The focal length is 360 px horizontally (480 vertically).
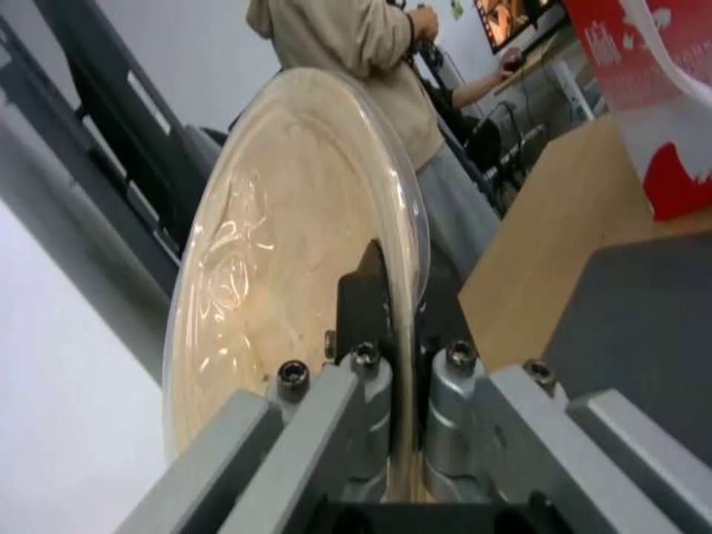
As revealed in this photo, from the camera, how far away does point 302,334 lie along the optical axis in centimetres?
18.8

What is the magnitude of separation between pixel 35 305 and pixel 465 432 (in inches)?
24.94

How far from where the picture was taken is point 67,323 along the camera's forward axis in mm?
516

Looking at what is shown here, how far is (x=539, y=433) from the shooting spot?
7.1cm

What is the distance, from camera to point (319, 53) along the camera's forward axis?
1.057 metres

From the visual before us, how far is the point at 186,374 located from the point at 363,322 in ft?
0.467

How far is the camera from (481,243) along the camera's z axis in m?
1.151

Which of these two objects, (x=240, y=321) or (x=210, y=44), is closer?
(x=240, y=321)

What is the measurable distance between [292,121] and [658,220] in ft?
1.644

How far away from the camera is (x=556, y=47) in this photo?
1.401 metres

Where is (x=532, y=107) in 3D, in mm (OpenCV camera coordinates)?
(1070, -721, 2182)

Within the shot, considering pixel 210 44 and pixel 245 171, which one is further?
pixel 210 44

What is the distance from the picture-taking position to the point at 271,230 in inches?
7.97

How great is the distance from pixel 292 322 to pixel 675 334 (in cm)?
38.2

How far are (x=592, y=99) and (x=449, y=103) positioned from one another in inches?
28.72

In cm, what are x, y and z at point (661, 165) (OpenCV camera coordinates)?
(35.4, -8.8, 41.4)

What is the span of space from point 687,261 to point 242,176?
46.4cm

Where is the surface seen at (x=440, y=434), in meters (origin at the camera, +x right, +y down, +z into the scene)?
(0.023, 0.035, 0.099)

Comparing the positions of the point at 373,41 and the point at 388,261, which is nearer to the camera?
the point at 388,261

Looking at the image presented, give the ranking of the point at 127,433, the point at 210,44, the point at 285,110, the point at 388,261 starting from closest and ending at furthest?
the point at 388,261
the point at 285,110
the point at 127,433
the point at 210,44

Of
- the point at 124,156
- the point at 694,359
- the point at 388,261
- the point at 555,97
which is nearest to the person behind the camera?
the point at 388,261

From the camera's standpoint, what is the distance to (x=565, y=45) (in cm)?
136.8

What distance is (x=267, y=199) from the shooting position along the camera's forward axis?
20.3 centimetres
